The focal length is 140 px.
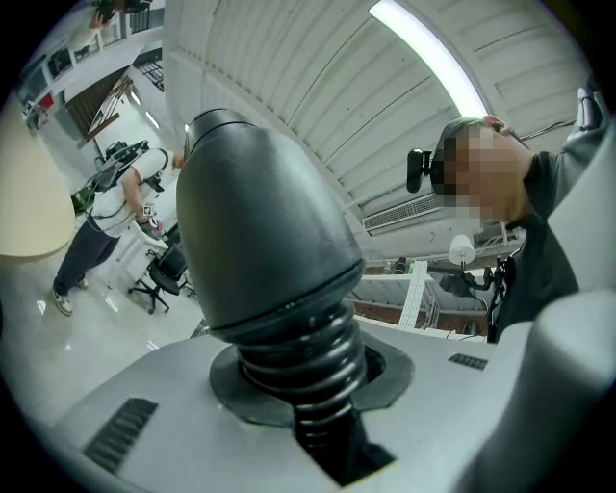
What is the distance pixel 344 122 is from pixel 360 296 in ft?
7.272

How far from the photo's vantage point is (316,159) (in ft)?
6.072

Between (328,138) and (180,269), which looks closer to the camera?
(328,138)

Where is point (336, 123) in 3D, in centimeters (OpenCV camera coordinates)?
(30.8, -144.3, 140.6)

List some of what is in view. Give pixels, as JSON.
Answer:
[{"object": "curved end tube", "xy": [261, 231]}]

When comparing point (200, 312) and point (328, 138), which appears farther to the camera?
point (200, 312)

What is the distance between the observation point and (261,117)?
1.551m

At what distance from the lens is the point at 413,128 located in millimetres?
1016

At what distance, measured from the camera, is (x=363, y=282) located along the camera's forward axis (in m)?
1.573

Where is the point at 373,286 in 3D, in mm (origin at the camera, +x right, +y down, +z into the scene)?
(700, 440, 1502)

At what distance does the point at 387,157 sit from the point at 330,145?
2.401 ft

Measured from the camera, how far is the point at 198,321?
2275 mm

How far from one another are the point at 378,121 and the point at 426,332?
1884mm

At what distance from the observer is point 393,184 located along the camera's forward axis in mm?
1598

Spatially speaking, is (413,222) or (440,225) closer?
(440,225)

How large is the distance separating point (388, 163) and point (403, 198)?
20.13 inches

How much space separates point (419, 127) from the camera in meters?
0.973

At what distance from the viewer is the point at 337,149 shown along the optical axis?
5.468ft
